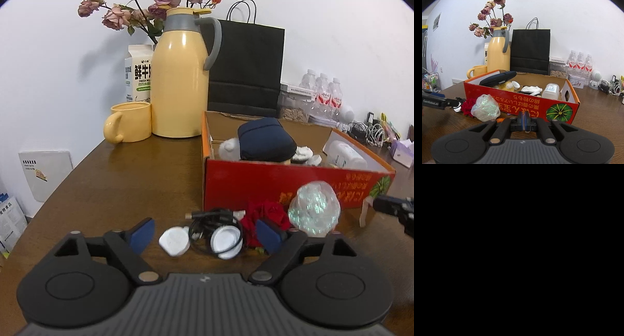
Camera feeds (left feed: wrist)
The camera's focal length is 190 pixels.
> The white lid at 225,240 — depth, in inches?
6.6 inches
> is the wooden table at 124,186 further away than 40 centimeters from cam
No
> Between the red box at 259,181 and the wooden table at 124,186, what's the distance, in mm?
186 millimeters
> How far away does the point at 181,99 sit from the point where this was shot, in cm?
39.5 centimeters
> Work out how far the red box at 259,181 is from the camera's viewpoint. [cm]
20.0 centimeters
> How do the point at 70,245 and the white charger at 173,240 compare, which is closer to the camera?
The point at 70,245
